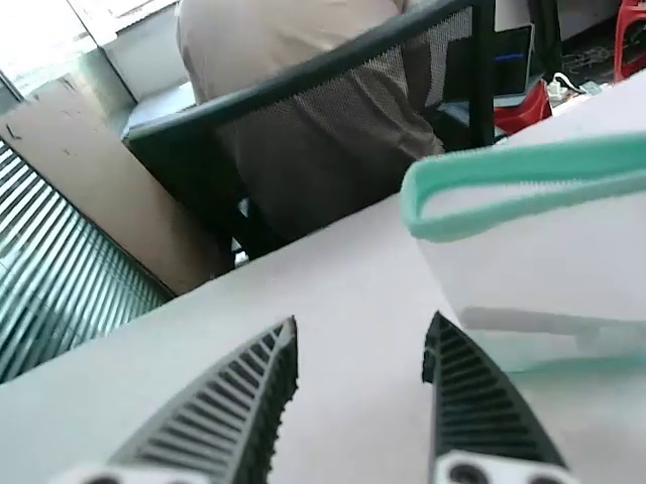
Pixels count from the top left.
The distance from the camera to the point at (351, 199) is 67.6 centimetres.
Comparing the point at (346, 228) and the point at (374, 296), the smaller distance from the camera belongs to the point at (374, 296).
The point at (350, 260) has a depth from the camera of 51.8 centimetres.
